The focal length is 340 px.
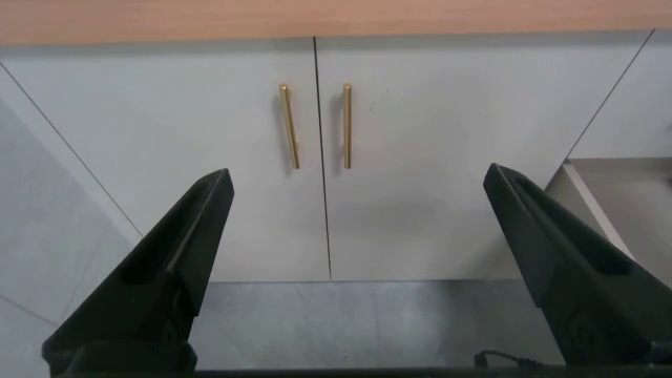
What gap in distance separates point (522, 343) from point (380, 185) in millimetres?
632

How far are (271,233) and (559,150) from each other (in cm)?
52.2

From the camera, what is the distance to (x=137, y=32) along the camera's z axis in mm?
374

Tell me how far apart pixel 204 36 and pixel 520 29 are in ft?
1.143

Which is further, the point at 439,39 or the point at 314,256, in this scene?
the point at 314,256

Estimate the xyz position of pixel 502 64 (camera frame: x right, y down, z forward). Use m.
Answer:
(0.204, -0.155, 0.412)

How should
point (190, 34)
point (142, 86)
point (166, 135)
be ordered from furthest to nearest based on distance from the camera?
point (166, 135)
point (142, 86)
point (190, 34)

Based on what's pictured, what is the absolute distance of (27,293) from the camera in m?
0.509

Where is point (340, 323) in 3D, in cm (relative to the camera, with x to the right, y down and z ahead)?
(1.7, 34.6, 90.2)

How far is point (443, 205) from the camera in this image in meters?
0.626

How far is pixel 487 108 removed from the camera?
463 millimetres

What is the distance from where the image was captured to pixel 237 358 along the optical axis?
0.849 meters

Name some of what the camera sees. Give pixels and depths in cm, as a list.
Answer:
- cabinet doors [314,137]: 49.6 cm

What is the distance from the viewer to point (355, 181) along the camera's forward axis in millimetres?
570

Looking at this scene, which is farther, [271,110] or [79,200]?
[79,200]

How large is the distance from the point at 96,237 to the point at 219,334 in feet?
1.326

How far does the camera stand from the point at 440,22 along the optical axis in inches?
14.53

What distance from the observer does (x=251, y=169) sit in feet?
1.787
